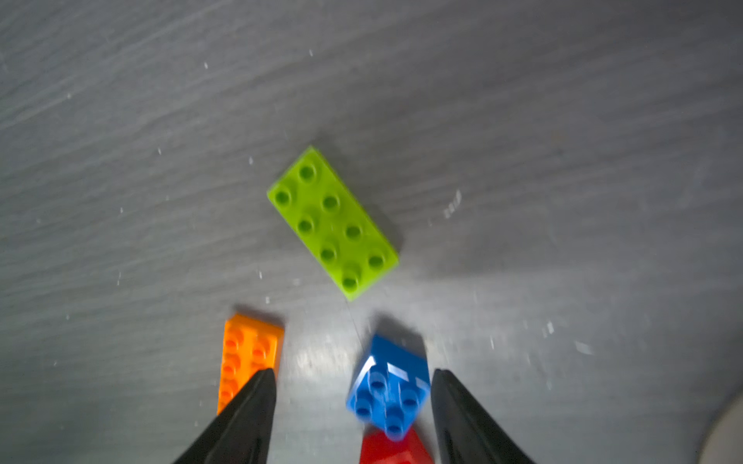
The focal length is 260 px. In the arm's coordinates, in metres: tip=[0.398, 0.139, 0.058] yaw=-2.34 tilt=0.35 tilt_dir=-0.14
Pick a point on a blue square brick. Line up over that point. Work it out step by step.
Blue square brick: at (387, 392)
Where the gripper would land: (381, 320)
Error right in the picture ~ 0.007 m
Error up in the picture ~ -0.023 m
Picture right, in the arm's axes = (cos(yaw), sin(yaw)) = (cos(-2.34), sin(-2.34)) = (-0.696, -0.718)
Picture up, in the arm's axes = (-sin(yaw), cos(yaw)) = (0.718, -0.696)
Move = error right * picture right + error up * picture up = 0.007 * (-0.696, -0.718) + (-0.023) * (0.718, -0.696) = (-0.021, 0.011) m
New position = tip + move = (0.398, 0.139) + (-0.021, 0.011) = (0.377, 0.150) m
Length of the move = sqrt((-0.021)**2 + 0.011**2) = 0.024 m
Lined up before moving (within 0.02 m)? 0.024 >= 0.02, so no
